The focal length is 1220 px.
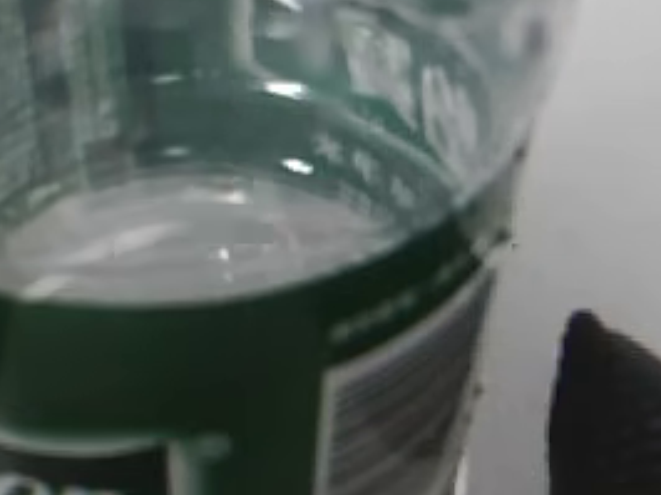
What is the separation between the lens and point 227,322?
73 mm

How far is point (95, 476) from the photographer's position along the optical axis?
0.08 metres

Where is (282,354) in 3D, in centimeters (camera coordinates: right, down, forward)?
(-0.3, 0.7, 7.7)

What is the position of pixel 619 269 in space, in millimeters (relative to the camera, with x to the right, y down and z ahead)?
(42, 3, 187)

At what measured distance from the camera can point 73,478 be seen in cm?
8.3

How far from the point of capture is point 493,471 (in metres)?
0.16

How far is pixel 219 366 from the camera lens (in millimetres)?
76

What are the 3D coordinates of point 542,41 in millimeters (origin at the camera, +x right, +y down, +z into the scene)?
(37, -36, 216)

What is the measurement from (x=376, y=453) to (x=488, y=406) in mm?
78

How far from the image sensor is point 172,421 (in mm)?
78

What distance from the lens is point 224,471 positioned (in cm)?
8.4

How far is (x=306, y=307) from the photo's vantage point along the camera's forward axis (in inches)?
2.96

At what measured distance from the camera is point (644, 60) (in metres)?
0.22

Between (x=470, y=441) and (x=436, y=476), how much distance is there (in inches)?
2.28
